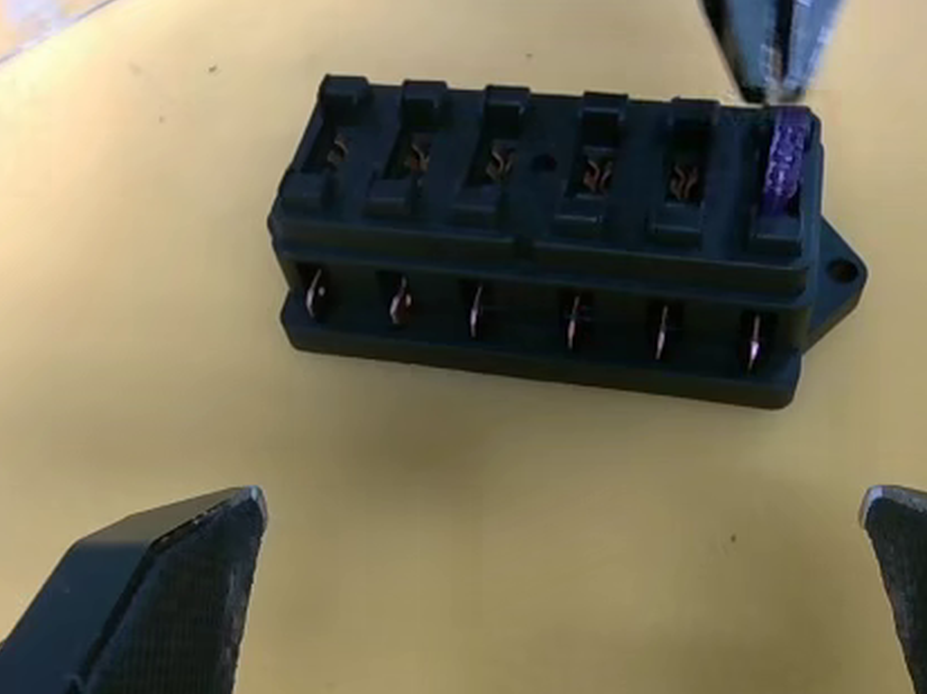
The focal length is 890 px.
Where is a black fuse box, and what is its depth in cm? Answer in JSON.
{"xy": [609, 241], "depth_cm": 13.7}
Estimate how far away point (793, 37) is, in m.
0.14
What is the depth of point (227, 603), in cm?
9.0
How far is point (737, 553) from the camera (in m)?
0.14
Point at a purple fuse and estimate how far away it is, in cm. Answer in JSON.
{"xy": [793, 122], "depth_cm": 13.8}
